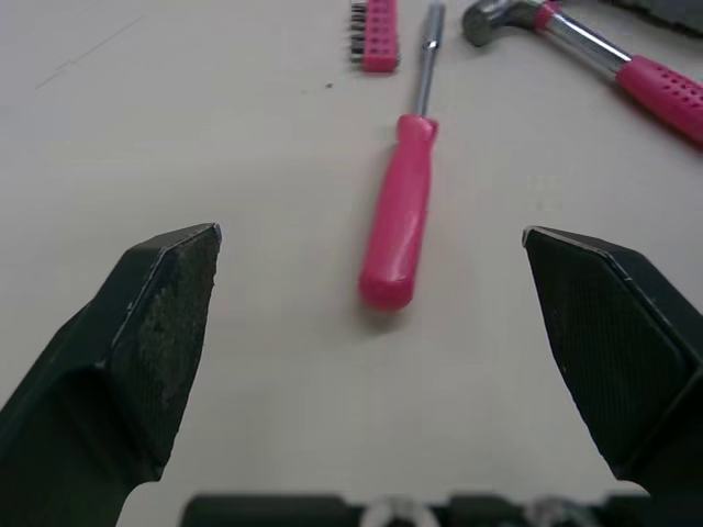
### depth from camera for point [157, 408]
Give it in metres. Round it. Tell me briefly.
From the lens, point [157, 408] is about 0.06 m away.

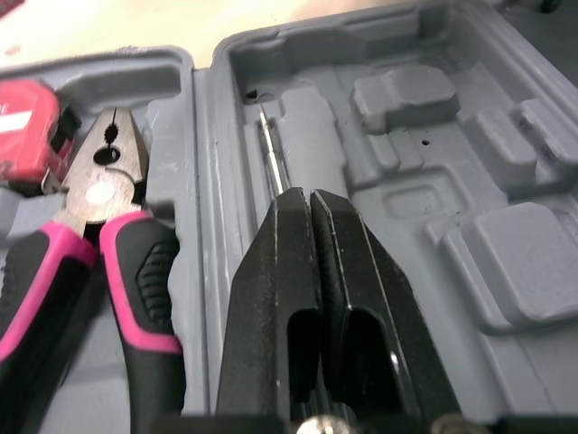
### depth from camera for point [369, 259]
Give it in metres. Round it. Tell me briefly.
From the lens, point [369, 259] is about 0.06 m away.

